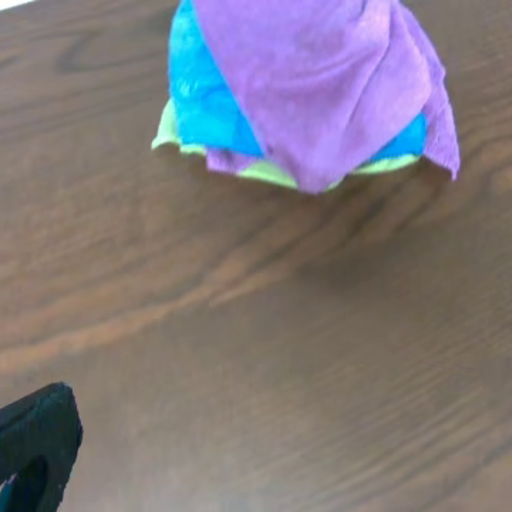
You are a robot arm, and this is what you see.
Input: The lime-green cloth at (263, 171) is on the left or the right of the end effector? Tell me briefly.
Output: Left, as far as I can tell.
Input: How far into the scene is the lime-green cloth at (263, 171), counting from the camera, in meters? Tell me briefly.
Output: Looks like 0.346 meters.
